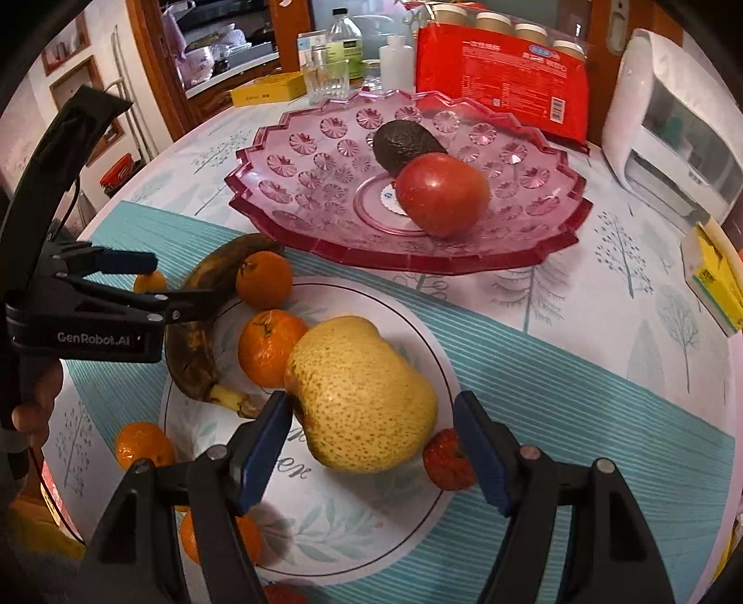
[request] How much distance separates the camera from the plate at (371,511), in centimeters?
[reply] Roughly 12.7 centimeters.
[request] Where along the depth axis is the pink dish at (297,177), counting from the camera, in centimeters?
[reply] Roughly 21.6 centimeters.
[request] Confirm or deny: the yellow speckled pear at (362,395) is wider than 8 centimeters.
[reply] no
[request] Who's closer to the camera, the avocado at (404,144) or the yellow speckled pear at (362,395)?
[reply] It's the yellow speckled pear.
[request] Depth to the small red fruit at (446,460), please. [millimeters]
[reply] 118 millimeters from the camera.
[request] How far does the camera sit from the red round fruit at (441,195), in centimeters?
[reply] Approximately 16.0 centimeters.
